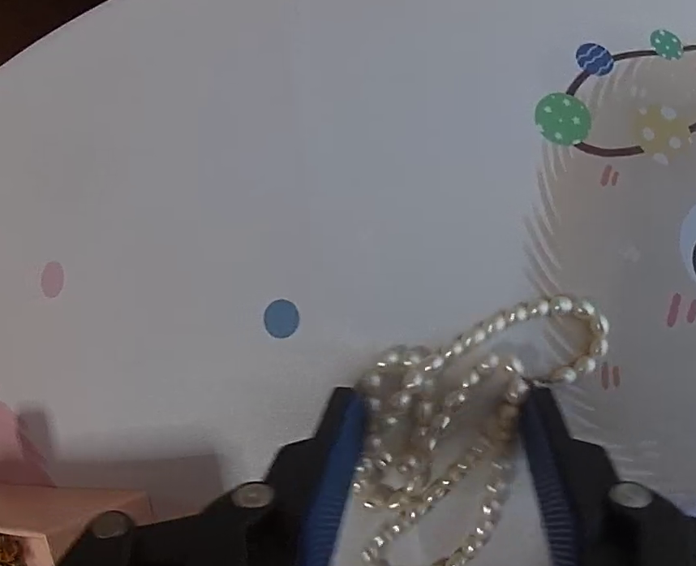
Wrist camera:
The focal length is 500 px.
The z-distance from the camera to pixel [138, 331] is 14.9 centimeters.
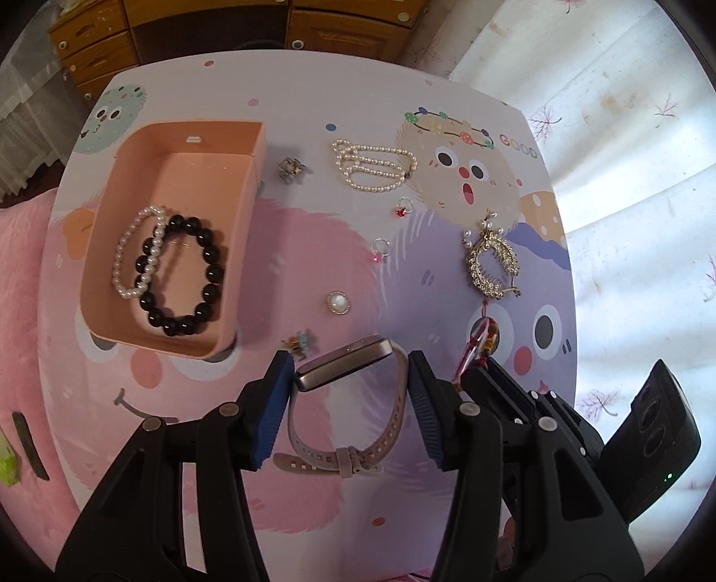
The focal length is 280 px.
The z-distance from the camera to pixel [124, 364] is 16.9 centimeters.
